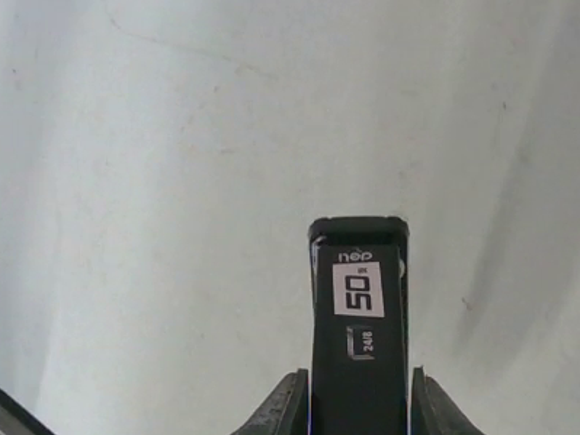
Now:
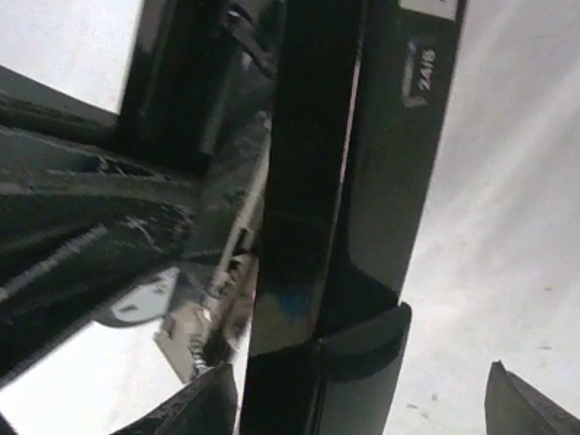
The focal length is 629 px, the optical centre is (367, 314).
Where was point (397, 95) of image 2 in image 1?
moved
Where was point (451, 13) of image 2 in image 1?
moved
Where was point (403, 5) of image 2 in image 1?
moved
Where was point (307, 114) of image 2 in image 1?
moved
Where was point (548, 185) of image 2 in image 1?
hidden
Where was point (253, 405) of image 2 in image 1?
moved
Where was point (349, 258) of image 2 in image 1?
moved
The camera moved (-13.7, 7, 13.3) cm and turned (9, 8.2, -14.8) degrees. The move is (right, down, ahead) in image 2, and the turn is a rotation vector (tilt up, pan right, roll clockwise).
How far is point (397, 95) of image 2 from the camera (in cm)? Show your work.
Same point in image 1: it moved, so can't triangulate
Depth ≈ 9.7 cm
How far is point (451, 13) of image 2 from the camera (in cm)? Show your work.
Same point in image 1: it moved, so can't triangulate
Depth ≈ 9.7 cm
